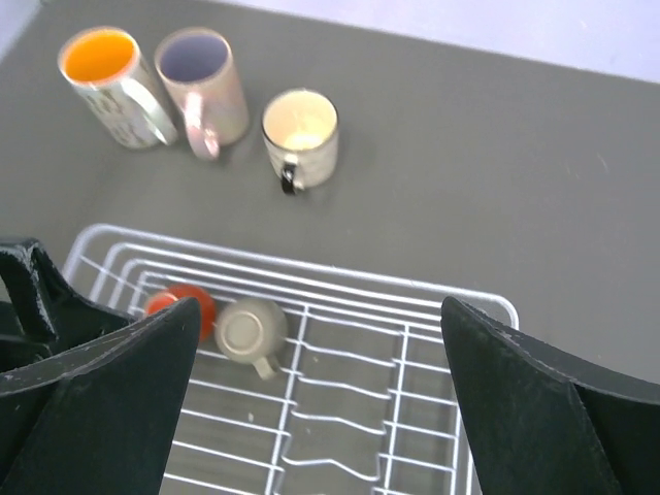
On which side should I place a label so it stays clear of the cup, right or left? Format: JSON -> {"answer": "right"}
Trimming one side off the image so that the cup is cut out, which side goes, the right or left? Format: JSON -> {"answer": "left"}
